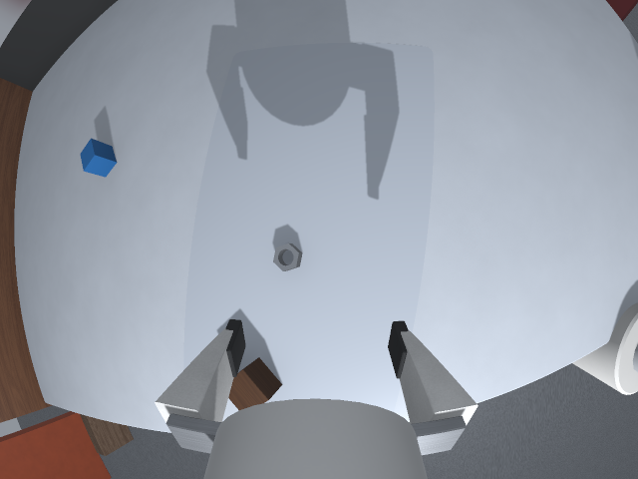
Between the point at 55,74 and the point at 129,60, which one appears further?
the point at 55,74

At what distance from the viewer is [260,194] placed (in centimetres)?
23.8

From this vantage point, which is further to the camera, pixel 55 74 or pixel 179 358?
pixel 55 74

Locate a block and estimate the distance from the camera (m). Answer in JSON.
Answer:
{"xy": [253, 385], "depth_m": 0.198}

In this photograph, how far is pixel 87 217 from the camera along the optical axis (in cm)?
29.9

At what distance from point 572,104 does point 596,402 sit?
1182 millimetres

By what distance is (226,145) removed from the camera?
0.819 feet

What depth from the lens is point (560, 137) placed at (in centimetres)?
18.0

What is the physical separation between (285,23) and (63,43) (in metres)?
0.627

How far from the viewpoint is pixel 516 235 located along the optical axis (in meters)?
0.189

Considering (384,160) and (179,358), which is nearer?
(384,160)

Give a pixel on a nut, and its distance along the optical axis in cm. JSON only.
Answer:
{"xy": [280, 256], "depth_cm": 22.6}

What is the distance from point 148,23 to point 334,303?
48.9 cm

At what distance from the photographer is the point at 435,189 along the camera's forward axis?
206 millimetres

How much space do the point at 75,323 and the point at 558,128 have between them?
2.036 feet

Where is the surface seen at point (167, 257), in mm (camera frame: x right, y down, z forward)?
(-150, 18, 259)

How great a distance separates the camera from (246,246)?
9.39 inches

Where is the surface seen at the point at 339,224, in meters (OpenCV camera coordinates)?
(0.016, -0.012, 0.222)

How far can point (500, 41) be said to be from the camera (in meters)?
0.195
